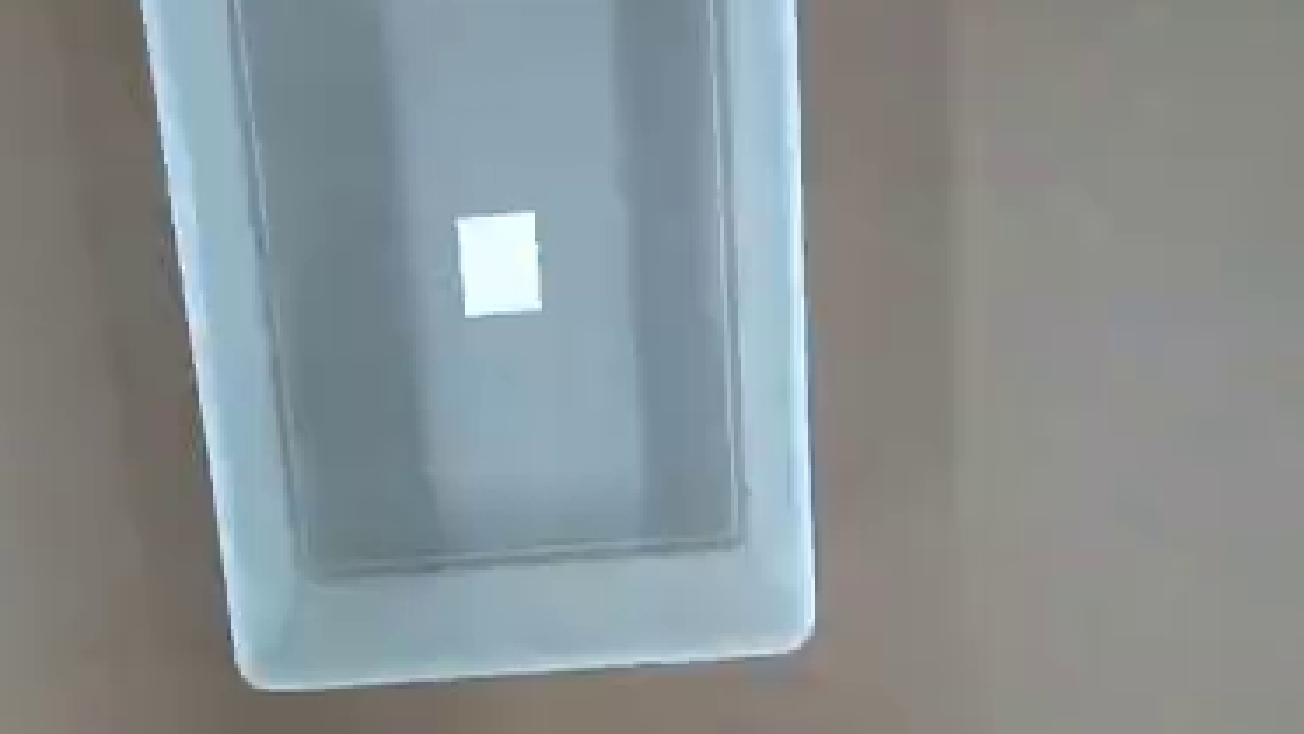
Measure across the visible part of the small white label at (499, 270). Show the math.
Real size ~ 4.4 cm
Endpoints: (494, 214), (503, 311)
Size in pixels = sqrt((503 - 494)**2 + (311 - 214)**2) = 97 px
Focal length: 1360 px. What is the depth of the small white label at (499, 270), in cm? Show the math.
Distance from the camera = focal length * real size / size in pixels = 1360 * 4.4 / 97 = 61.7 cm
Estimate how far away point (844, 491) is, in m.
0.635
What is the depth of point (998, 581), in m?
0.645
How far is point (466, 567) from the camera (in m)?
0.649
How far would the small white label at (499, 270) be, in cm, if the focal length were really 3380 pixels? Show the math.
Distance from the camera = focal length * real size / size in pixels = 3380 * 4.4 / 97 = 153.3 cm
